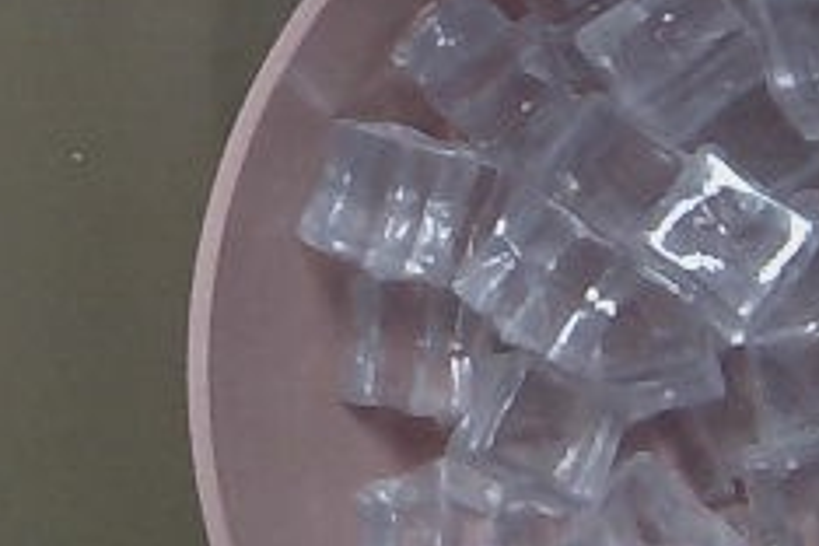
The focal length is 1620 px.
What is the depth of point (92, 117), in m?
0.368
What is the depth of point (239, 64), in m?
0.359
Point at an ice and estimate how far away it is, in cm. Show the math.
Position in the image: (397, 204)
Edge pixels: (320, 176), (471, 230)
Apparent span = sqrt((471 - 320)^2 + (230 - 176)^2) = 160 px
True span: about 2.9 cm
Distance from the camera = focal length * true span / apparent span = 1620 * 2.9 / 160 = 29.4 cm
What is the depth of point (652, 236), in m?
0.276
